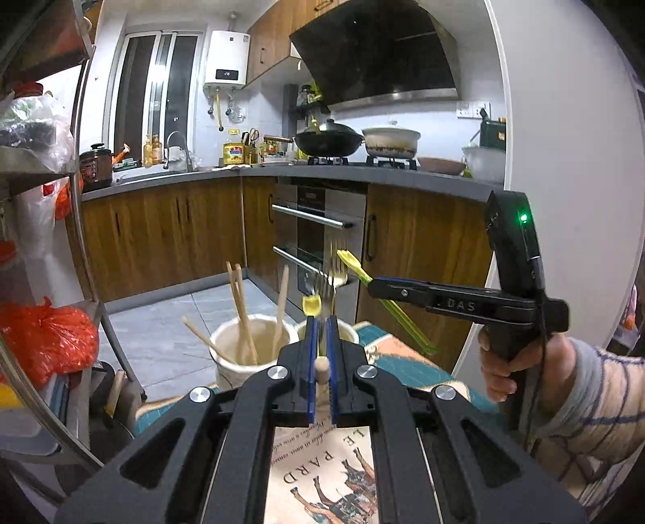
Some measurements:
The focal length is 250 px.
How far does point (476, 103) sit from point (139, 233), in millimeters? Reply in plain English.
They're about 1881mm apart.
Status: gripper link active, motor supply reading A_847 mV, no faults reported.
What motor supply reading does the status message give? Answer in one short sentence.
The motor supply reading is A_847 mV.
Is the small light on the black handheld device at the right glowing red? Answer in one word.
No
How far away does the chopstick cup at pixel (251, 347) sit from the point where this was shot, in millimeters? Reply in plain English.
Approximately 243mm.
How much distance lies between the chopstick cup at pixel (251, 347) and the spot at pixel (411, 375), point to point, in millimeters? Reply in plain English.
Close to 245mm.
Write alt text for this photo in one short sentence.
A black two-jawed gripper reaches toward containers of utensils in a home kitchen while a hand holds another device at the right.
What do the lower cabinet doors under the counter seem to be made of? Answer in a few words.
Brown wood or wood laminate
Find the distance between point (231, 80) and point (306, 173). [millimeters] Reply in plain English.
Around 1410mm, point to point.
